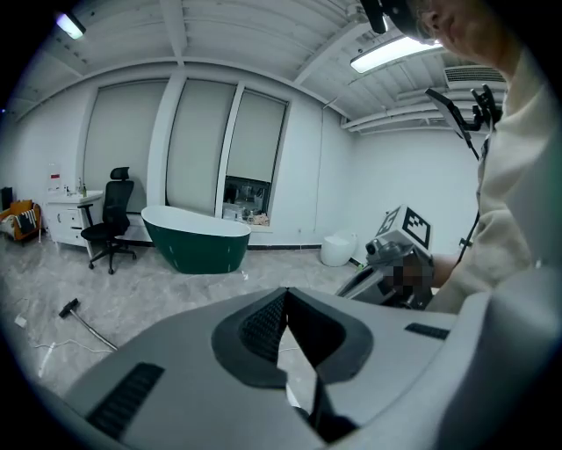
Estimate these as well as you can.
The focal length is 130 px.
Q1. How far apart, point to point, are point (194, 200) and point (215, 176) (cm)? Roughly is fine. Write numbers in words.
A1. Forty-nine centimetres.

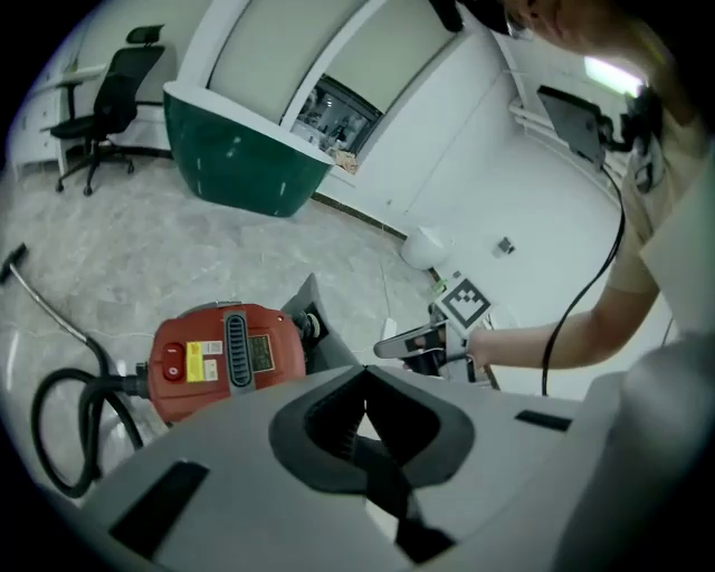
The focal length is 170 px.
Q2. How far apart, point to point, are point (364, 244) and point (456, 276) (cm)? Roughly is fine. Write numbers in words.
A2. One hundred twenty-six centimetres.

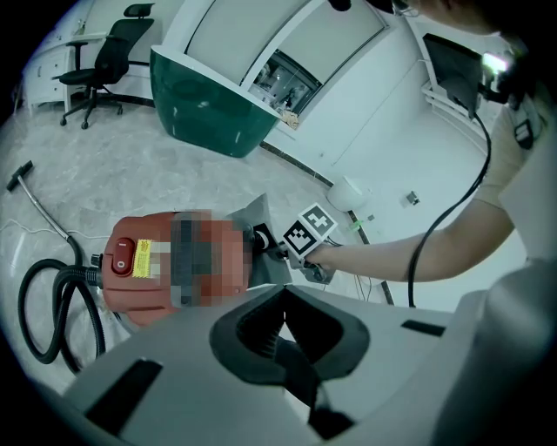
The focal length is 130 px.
Q3. How far apart, point to point, are point (379, 298) and point (304, 195) (cm)? Roughly is fine. Write numbers in words.
A3. One hundred seventy-four centimetres.

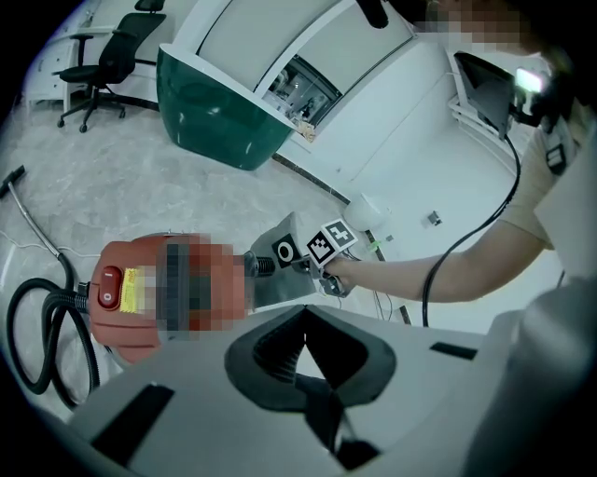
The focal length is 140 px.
Q4. How far apart, point to point, are point (362, 140) and point (193, 172) (cm)? Roughly is fine. Write numbers in words.
A4. One hundred ninety-five centimetres.

